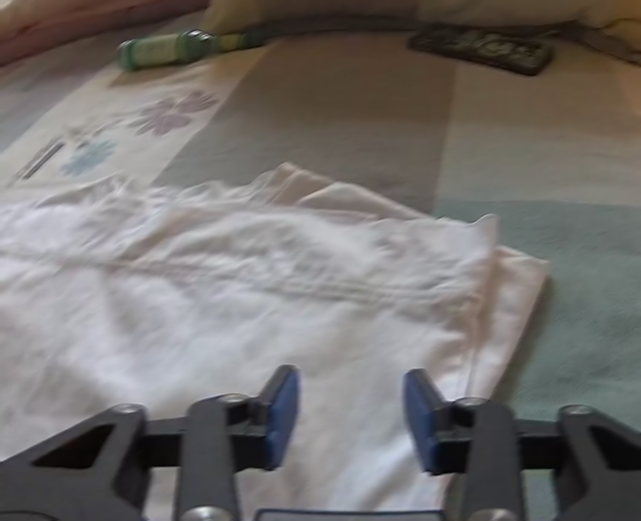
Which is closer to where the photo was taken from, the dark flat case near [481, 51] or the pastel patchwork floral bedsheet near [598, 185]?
pastel patchwork floral bedsheet
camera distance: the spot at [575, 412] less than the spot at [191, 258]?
yes
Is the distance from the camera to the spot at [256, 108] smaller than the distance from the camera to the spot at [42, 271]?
no
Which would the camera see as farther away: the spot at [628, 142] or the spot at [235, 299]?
spot at [628, 142]
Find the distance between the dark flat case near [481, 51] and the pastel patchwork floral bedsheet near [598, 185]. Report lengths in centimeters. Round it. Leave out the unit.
26
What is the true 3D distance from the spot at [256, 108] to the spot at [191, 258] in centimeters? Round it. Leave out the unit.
22
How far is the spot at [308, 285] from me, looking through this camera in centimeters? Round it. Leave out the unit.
28
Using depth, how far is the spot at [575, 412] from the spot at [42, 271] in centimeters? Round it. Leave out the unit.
38
